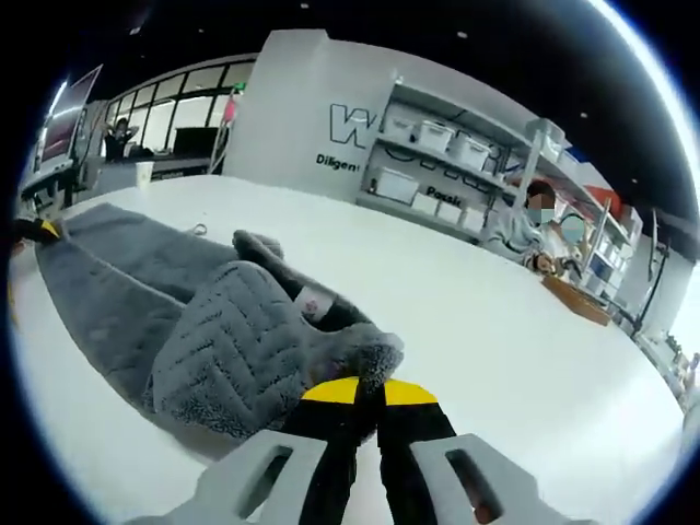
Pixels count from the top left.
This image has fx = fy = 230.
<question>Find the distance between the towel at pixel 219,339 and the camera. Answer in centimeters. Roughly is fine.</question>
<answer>About 10 cm.</answer>
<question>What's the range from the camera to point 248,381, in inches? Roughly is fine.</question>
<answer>About 4 in.</answer>
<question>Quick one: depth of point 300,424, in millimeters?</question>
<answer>About 64 mm.</answer>
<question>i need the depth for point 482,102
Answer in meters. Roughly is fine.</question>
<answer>About 1.90 m.</answer>
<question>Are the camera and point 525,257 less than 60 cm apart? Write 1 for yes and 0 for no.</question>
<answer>0</answer>
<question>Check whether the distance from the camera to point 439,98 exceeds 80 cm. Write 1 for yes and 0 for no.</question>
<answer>1</answer>
